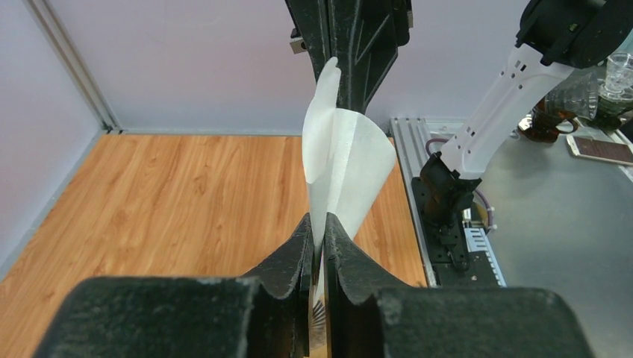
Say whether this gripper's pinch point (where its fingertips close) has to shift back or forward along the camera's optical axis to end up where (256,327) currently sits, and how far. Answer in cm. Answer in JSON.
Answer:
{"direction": "back", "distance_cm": 11.9}

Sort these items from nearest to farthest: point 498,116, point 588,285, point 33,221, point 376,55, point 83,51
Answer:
point 376,55
point 498,116
point 588,285
point 33,221
point 83,51

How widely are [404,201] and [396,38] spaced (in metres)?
0.499

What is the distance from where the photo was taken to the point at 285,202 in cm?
65.2

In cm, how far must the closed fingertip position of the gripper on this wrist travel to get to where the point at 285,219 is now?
48.2

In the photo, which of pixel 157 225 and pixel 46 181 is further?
pixel 46 181

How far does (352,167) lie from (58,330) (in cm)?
13.6

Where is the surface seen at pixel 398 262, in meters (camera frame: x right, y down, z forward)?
(0.134, 0.142, 0.568)

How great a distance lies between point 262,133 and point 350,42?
713 millimetres

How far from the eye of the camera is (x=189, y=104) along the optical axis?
80.3 cm

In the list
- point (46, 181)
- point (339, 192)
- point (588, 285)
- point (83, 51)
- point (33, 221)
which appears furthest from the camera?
point (83, 51)

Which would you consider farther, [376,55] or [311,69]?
[311,69]

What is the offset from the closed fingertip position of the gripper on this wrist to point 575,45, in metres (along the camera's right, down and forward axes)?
(0.284, -0.170, 0.208)

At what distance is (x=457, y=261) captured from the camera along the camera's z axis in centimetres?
56.1

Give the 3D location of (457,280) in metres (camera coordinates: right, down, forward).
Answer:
(0.228, 0.166, 0.545)

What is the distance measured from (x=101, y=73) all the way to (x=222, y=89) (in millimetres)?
272

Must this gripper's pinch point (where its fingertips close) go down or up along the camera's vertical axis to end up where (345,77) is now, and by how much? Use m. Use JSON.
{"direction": "up", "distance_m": 0.067}

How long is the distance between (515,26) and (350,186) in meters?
0.725

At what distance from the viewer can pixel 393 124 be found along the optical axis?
82.9 centimetres

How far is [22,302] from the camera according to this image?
19.87 inches

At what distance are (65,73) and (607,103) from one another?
1.281 m

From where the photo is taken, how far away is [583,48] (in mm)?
354

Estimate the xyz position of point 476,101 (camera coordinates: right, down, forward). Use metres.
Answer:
(0.389, -0.205, 0.809)

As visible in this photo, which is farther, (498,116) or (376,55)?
(498,116)

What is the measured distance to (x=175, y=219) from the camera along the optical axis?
61.6cm

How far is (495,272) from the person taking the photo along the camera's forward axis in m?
0.554

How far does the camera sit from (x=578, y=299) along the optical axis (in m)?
0.527
